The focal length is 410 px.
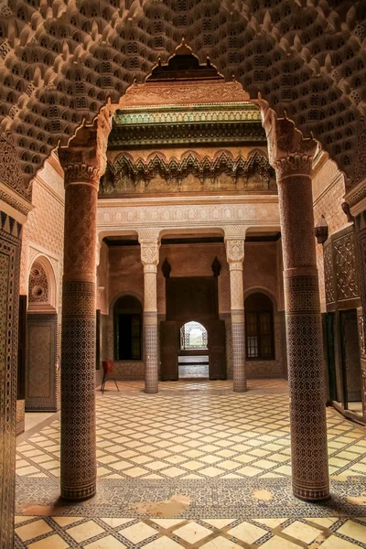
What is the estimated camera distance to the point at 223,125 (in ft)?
24.0

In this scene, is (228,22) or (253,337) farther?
(253,337)

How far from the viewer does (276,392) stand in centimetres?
784

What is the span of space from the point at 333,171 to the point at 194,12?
164 inches

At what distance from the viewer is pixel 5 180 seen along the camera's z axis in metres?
1.99

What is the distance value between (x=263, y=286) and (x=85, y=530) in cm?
859

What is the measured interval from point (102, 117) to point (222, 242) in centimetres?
735

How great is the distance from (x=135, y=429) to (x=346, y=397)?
2.92 meters

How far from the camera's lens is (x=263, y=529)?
93.2 inches

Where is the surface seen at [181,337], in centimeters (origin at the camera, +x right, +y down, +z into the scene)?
(-6, 294, 1903)

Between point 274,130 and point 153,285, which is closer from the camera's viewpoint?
point 274,130

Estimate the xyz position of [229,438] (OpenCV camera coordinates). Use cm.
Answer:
(51, 182, 450)

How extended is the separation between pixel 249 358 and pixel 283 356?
848 millimetres

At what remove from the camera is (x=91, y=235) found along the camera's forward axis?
3229 mm

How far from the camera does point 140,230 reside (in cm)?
824

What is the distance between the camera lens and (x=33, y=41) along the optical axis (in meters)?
2.02

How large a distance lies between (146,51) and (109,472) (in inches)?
126

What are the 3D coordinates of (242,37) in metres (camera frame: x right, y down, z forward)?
(0.37, -1.46, 2.49)

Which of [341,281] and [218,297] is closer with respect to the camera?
[341,281]

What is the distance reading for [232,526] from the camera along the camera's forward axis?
2.41 m

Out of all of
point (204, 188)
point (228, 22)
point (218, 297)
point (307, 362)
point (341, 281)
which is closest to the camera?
point (228, 22)

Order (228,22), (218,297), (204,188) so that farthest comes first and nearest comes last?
(218,297) > (204,188) > (228,22)

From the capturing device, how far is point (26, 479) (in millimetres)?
3273
